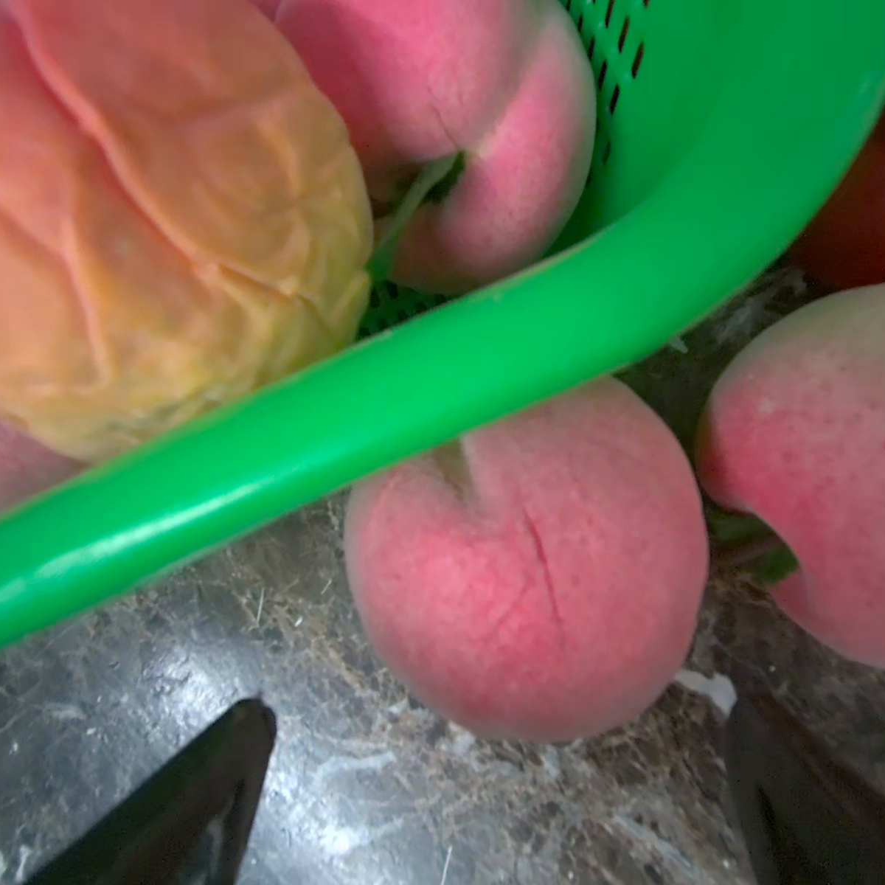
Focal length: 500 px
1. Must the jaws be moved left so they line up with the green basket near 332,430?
Yes.
